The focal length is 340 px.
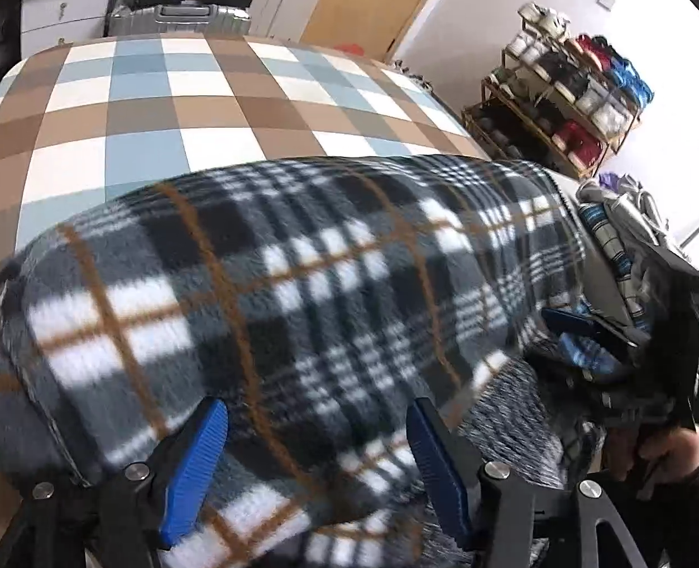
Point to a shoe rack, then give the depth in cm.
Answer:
(566, 99), 106.4 cm

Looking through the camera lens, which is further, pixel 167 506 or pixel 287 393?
pixel 287 393

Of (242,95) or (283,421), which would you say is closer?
(283,421)

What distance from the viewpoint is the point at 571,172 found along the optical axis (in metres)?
1.186

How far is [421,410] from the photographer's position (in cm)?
10.0

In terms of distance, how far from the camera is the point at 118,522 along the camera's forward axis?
42mm

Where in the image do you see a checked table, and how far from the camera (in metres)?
(158, 99), 0.211 metres

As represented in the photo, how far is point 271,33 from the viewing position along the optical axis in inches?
40.08

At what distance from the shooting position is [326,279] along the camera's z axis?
120 millimetres

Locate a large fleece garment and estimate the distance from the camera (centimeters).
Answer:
(292, 294), 11.2 centimeters

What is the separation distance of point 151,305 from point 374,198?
0.100m

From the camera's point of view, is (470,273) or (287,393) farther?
(470,273)

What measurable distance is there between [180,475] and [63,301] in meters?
0.059

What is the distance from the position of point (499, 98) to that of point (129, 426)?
1674mm

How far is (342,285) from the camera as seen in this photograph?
12.3 centimetres

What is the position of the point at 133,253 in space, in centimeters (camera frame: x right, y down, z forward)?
(-6.6, -1.1, 9.0)

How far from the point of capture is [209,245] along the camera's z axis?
0.103 metres

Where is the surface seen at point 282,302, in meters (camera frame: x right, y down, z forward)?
(-0.022, 0.006, 0.109)

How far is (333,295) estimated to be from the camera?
12.1 cm

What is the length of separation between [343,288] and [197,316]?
52mm

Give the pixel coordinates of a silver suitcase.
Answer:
(178, 18)
